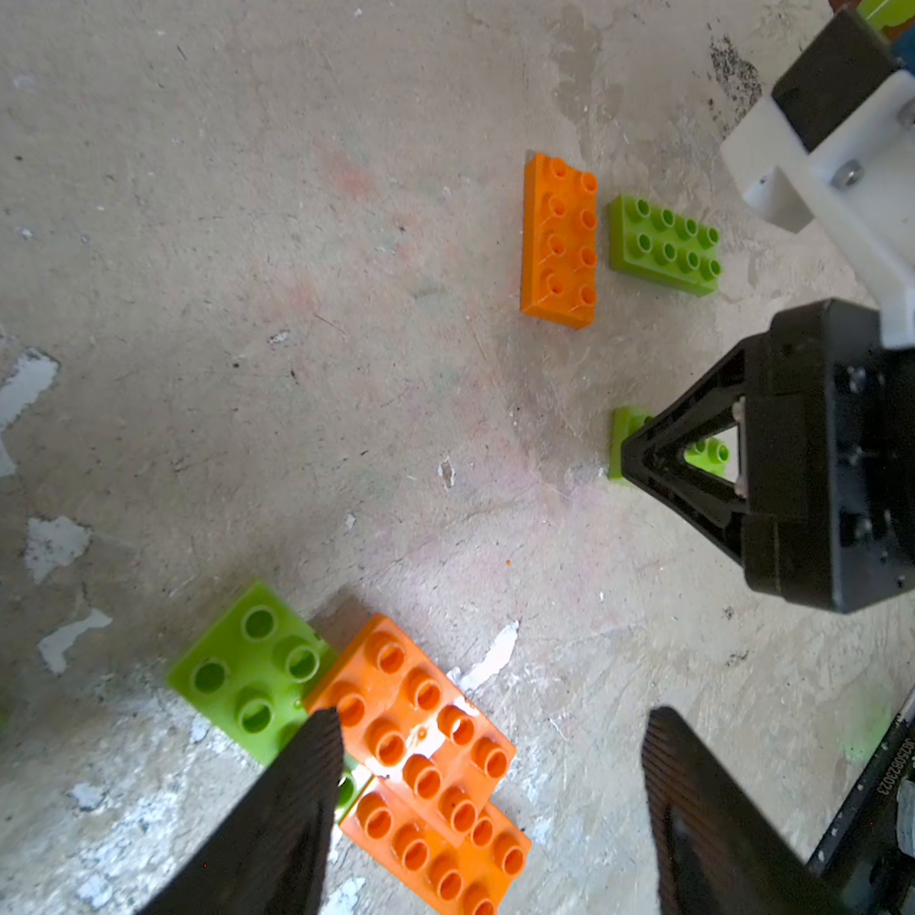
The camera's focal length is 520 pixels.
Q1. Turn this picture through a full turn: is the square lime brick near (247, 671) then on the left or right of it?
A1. left

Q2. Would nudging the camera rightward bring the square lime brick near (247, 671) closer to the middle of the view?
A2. no

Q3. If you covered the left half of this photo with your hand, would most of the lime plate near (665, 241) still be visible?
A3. yes

